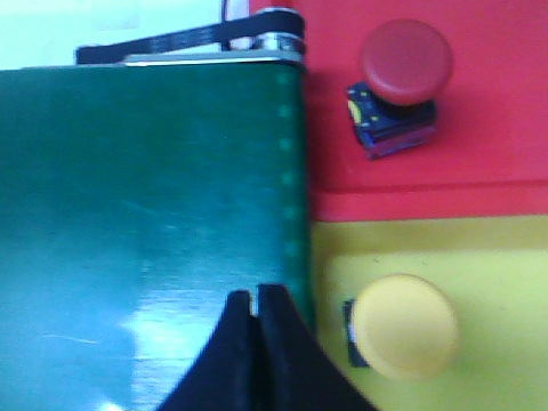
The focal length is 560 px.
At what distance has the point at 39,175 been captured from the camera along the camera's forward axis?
0.24 meters

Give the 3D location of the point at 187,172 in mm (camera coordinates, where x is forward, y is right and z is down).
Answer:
(234, -36, -14)

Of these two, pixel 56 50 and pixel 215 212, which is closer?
pixel 215 212

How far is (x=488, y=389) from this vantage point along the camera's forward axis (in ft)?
0.90

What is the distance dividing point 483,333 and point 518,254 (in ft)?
0.14

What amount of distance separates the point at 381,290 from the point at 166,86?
0.12 metres

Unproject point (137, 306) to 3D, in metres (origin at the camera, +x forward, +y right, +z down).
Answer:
(0.222, -0.054, 0.040)

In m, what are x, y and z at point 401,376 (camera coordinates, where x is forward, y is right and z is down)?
(0.205, 0.045, 0.060)

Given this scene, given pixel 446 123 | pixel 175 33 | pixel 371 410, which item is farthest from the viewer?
pixel 446 123

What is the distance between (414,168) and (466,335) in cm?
8.6

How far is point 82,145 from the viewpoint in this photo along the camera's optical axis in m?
0.24

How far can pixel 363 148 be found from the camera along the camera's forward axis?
0.994 ft

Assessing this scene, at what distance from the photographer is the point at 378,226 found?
0.28 m

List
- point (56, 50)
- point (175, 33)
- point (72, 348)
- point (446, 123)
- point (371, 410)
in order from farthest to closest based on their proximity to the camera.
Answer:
point (56, 50), point (446, 123), point (175, 33), point (72, 348), point (371, 410)

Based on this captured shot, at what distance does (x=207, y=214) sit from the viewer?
230 mm

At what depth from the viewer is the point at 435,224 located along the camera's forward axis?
0.921 feet

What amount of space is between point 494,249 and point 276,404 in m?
0.23

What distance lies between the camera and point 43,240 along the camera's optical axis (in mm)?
230

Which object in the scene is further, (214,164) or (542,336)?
(542,336)

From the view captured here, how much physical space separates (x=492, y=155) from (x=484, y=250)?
0.168ft

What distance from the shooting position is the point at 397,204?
0.27 m

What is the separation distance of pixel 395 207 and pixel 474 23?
13.1 cm

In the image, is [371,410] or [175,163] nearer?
[371,410]
